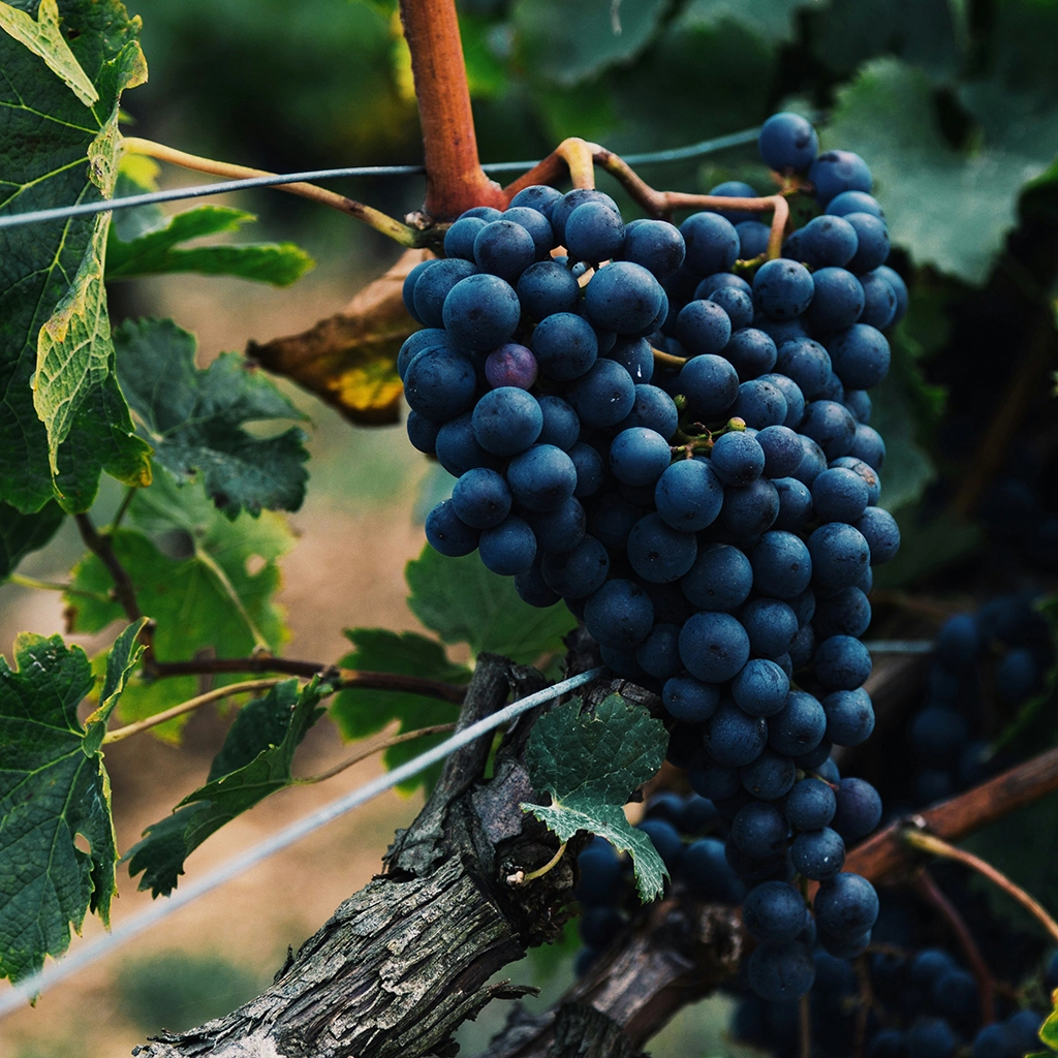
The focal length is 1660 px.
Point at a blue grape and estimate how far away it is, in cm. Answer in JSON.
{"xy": [623, 298], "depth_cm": 28.4}
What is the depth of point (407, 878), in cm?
29.8
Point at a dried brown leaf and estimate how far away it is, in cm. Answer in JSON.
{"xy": [352, 349], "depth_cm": 37.5}
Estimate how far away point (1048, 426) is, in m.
0.502
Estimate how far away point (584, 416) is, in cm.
29.1
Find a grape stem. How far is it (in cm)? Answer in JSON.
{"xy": [292, 189], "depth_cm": 33.1}
